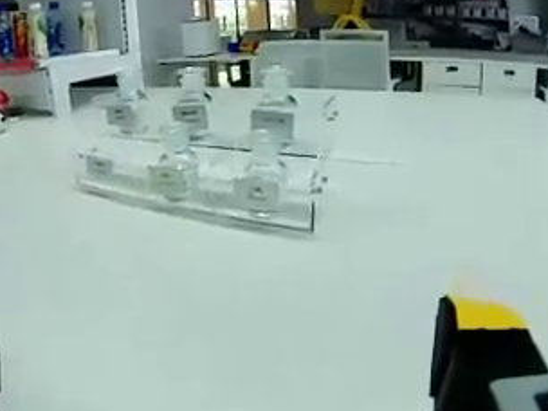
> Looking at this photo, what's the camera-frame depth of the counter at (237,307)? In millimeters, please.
Roughly 294 mm.
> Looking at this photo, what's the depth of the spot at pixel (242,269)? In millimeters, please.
Roughly 342 mm.
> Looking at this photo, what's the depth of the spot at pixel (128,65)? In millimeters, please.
Roughly 1166 mm.
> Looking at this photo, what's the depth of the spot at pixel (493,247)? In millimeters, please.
Roughly 339 mm.
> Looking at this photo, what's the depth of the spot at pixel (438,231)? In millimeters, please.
Roughly 381 mm.
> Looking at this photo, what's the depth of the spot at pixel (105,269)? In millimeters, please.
Roughly 329 mm.
